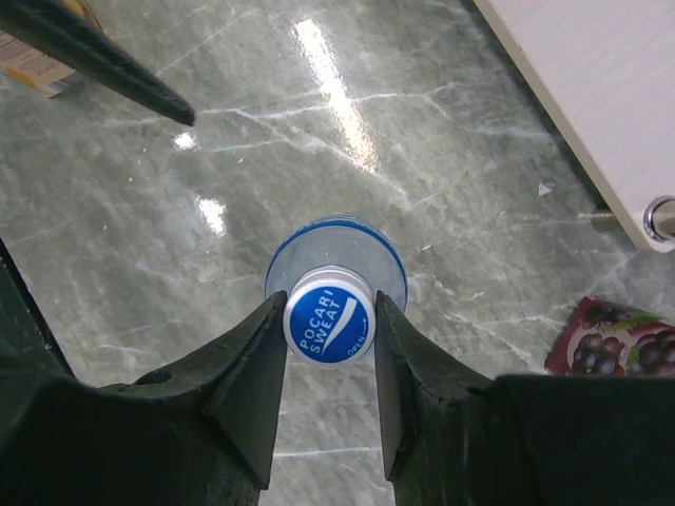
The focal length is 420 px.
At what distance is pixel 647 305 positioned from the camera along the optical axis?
34.1 cm

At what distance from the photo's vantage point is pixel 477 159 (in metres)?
0.330

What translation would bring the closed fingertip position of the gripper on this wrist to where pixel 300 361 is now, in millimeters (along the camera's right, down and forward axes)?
(-32, 73, 194)

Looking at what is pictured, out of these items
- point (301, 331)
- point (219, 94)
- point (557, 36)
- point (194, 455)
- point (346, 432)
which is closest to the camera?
point (194, 455)

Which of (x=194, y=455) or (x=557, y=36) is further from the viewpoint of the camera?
(x=557, y=36)

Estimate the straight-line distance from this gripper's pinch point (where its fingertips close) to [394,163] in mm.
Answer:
205

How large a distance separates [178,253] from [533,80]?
28.9cm

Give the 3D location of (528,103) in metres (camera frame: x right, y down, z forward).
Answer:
(0.145, -0.116, 0.326)

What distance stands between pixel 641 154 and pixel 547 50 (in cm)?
9.1

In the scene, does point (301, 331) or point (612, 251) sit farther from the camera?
point (612, 251)

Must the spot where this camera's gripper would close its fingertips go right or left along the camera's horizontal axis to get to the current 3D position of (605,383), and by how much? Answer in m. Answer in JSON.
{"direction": "right", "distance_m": 0.026}

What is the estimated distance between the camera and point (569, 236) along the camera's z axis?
33.5cm

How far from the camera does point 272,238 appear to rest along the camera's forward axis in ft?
1.096

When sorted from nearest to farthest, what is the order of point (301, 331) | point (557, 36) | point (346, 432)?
point (301, 331) < point (557, 36) < point (346, 432)

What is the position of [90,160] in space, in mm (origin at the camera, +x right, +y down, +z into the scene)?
(-204, -72, 328)

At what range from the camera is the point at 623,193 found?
0.881 ft

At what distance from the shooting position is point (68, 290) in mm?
337

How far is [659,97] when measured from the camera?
0.263m

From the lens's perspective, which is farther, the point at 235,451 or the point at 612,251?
the point at 612,251

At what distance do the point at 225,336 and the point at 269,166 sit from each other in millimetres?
247

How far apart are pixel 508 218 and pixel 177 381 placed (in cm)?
31.1

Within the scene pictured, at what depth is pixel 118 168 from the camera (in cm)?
32.9

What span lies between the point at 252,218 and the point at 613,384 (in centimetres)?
31.7

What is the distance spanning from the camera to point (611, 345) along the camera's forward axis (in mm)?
278

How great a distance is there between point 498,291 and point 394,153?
14.0 centimetres

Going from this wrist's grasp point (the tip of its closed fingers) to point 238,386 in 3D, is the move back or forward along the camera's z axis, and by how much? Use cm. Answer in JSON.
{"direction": "back", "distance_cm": 6.7}

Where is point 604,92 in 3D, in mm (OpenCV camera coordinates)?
(166, -101, 263)
